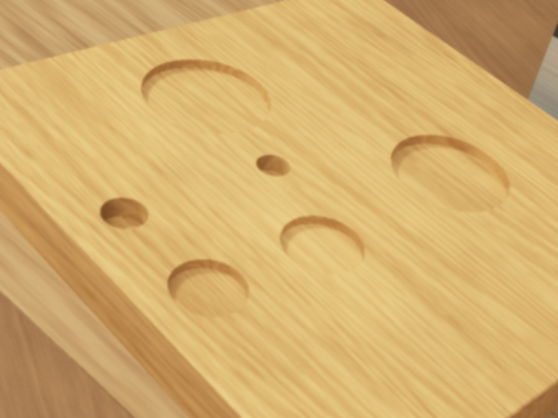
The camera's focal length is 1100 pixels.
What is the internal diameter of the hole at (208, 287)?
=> 0.9 inches
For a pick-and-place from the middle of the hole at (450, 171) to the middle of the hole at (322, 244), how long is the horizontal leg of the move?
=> 2.6 inches
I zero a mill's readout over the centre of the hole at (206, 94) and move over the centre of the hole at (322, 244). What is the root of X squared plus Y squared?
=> 3.1 inches
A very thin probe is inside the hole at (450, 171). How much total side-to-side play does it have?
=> 1.7 inches
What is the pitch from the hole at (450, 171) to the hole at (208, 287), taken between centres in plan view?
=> 4.2 inches
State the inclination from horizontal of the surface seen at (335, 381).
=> 0°
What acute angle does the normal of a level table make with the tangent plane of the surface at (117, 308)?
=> 0°
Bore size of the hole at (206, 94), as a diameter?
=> 1.8 inches
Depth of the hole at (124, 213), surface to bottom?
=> 0.3 inches
